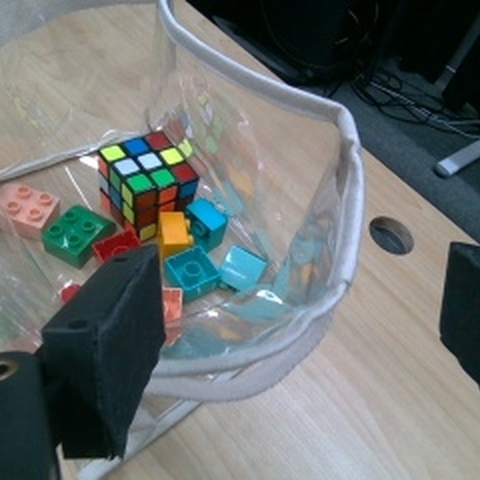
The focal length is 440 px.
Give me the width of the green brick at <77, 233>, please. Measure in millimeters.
42
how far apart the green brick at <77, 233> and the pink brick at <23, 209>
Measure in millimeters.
44
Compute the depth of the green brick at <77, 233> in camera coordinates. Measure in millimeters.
321
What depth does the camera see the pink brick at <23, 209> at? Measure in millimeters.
320
